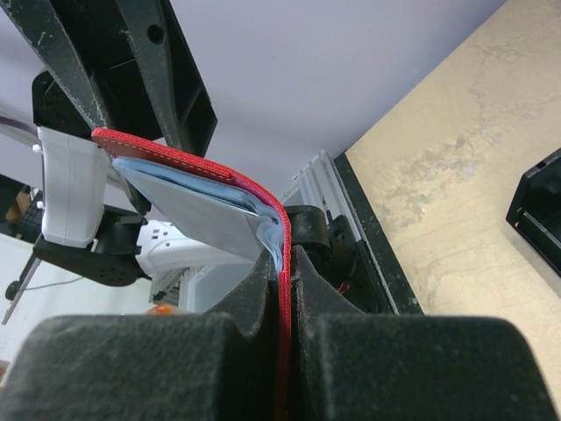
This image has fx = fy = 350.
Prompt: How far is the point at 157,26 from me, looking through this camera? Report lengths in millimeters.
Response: 169 mm

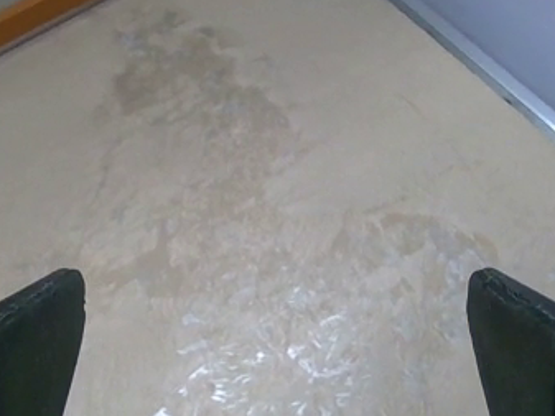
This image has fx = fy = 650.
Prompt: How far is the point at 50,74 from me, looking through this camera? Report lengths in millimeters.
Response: 414 mm

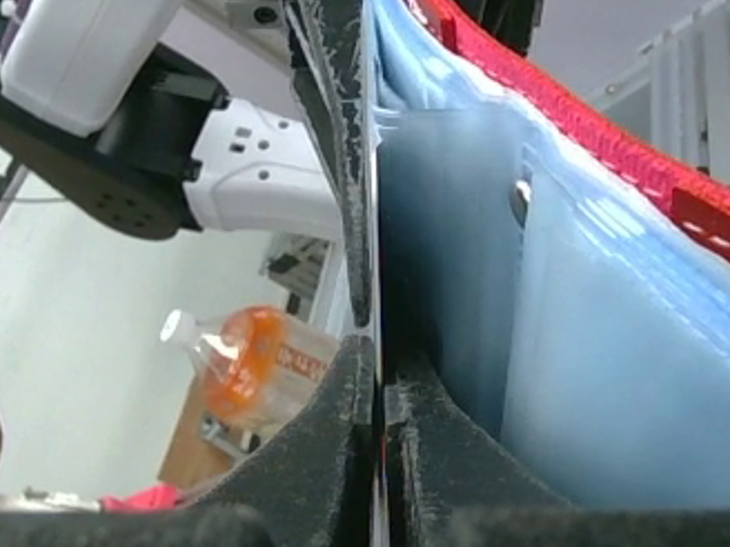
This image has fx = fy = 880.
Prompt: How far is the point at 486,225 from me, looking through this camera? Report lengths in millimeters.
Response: 113 mm

